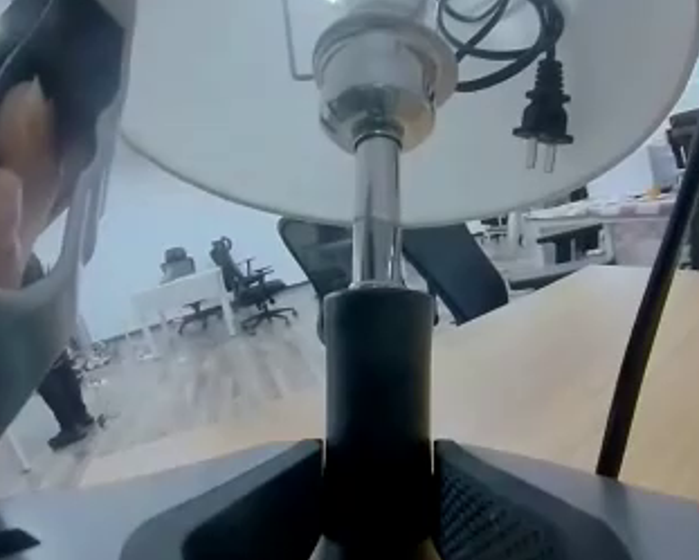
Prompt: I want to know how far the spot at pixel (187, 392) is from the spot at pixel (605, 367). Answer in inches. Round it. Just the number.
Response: 110

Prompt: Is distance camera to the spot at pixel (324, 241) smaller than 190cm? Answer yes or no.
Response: yes

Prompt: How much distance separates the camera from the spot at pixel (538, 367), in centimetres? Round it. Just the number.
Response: 30

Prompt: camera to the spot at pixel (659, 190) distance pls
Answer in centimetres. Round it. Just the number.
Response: 124

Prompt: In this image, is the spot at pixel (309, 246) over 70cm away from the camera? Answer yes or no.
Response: yes

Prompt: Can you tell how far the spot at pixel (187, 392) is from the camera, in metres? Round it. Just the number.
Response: 2.49

